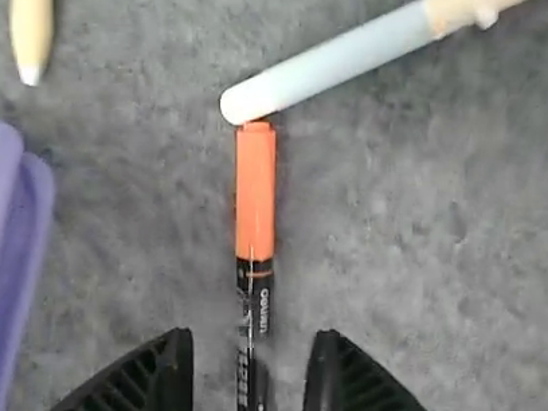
Euclidean the surface at (284, 112)–the blue-and-beige pen seen at (367, 51): 1.2 inches.
the blue-and-beige pen seen at (367, 51) camera depth: 7.1 inches.
measured distance the surface at (186, 254) to the orange pen seen at (257, 196): 1.3 inches.
the orange pen seen at (257, 196) distance to camera: 7.1 inches.
real distance the surface at (97, 187) to the surface at (439, 396): 5.3 inches.
the surface at (427, 96) depth from viewpoint: 7.4 inches.
depth of the surface at (194, 129): 7.4 inches.
